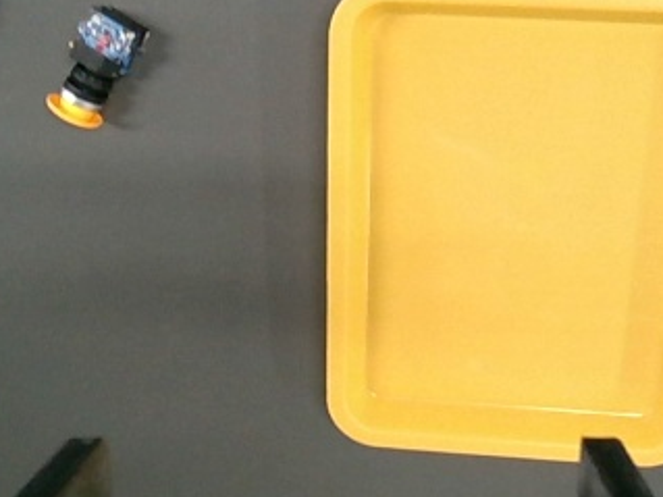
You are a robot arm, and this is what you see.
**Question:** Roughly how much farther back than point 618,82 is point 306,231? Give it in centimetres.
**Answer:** 7.7

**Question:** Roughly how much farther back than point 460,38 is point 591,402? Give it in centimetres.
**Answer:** 7.9

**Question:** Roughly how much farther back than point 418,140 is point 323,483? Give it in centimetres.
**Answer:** 11.7

